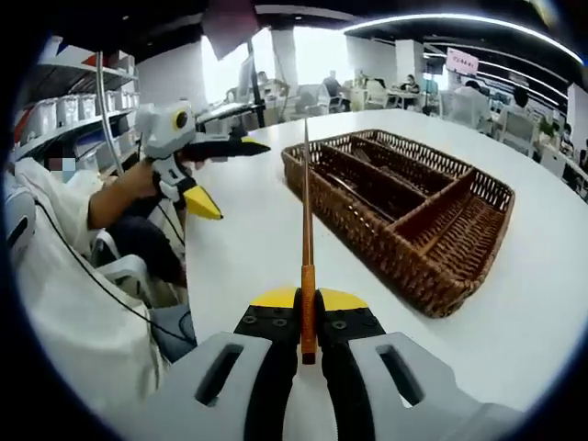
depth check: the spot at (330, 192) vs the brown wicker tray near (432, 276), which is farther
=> The spot at (330, 192).
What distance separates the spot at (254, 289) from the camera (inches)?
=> About 7.0 in.
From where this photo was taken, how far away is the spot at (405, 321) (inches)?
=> About 5.1 in.
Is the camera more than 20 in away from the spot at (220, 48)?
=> Yes.
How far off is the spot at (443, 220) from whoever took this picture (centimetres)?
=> About 21.3 cm.
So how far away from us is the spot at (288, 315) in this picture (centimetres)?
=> About 7.7 cm.
